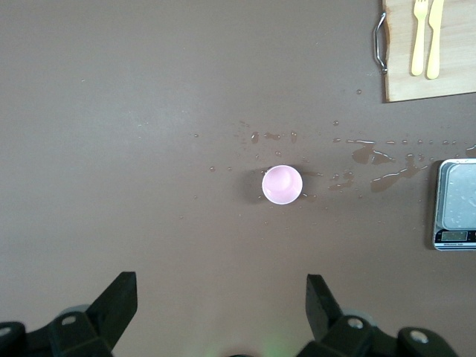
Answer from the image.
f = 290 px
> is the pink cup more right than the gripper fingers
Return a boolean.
true
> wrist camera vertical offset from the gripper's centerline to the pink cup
up 1.8 cm
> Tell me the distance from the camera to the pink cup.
59.2 cm
